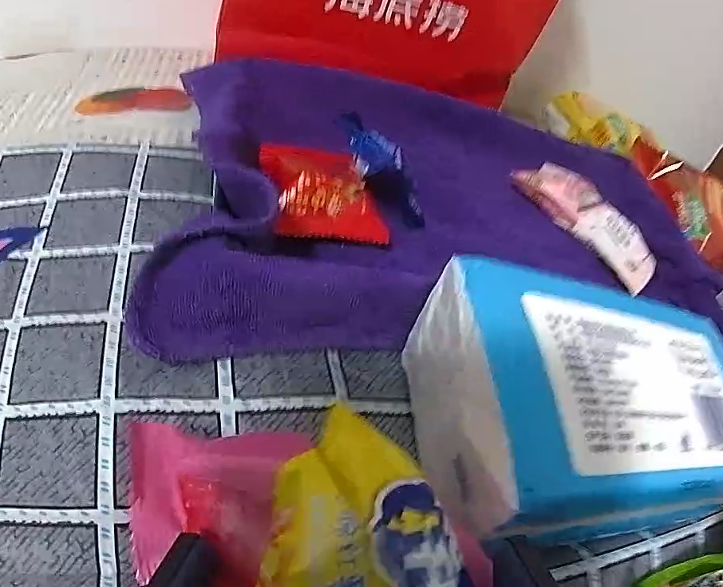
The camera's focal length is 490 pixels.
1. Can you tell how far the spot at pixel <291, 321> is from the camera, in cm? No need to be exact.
~17 cm.
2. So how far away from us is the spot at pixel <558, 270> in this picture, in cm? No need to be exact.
~28 cm.
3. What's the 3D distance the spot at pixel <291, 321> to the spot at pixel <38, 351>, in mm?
~97 mm.
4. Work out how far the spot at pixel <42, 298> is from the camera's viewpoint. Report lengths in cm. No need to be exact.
~17 cm.
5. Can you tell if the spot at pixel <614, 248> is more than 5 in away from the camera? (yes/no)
Yes.
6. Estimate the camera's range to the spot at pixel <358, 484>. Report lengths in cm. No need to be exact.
~9 cm.
